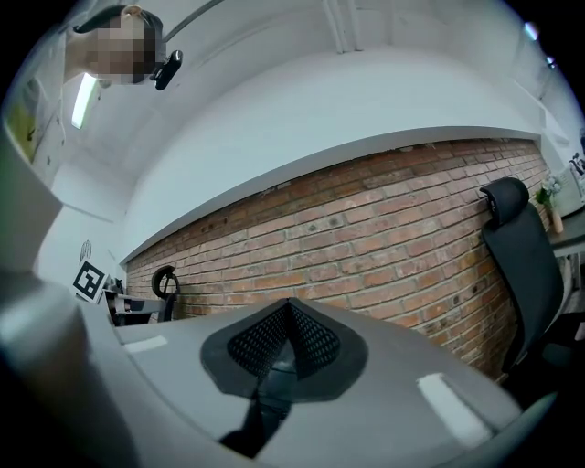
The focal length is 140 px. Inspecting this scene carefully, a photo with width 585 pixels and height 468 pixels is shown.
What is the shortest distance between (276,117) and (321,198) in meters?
0.49

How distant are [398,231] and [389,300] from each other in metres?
0.24

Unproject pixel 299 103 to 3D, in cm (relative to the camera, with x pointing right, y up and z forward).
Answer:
(4.1, 66.7, 56.2)

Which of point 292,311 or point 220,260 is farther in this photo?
point 220,260

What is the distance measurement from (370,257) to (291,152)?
48.2 centimetres

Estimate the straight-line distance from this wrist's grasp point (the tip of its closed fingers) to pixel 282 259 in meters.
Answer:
0.44

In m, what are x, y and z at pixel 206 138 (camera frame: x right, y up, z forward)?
(-0.589, 0.645, 0.751)

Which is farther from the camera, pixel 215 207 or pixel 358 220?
pixel 215 207

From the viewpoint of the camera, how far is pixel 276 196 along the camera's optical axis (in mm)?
626

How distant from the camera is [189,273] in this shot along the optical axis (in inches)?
28.18

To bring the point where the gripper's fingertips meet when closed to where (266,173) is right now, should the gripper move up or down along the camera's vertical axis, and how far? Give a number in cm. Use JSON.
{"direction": "up", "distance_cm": 28.1}

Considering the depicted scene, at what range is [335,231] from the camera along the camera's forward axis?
1.634 feet

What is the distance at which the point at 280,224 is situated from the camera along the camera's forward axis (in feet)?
1.92

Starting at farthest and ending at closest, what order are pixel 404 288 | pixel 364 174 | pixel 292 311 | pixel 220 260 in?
pixel 220 260 → pixel 364 174 → pixel 404 288 → pixel 292 311

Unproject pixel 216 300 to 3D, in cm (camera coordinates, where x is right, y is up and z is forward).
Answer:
(-38.0, -34.5, 60.2)

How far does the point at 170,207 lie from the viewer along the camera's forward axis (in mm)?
709

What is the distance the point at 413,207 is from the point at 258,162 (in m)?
0.64

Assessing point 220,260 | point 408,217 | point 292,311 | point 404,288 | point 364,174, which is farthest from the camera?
point 220,260

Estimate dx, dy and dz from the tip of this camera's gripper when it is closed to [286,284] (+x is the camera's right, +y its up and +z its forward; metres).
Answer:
(-0.012, -0.150, 0.402)

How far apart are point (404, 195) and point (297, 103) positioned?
0.68m

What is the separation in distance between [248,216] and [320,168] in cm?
40.0

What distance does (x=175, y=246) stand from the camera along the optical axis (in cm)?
83.8

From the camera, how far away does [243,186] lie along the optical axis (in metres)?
0.55

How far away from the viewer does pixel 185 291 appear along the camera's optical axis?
69.9 cm

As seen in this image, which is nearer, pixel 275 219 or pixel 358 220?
pixel 358 220

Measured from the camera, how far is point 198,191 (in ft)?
2.05

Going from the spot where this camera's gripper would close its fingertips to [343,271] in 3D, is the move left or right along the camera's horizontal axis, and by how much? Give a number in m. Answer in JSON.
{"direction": "right", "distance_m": 0.187}
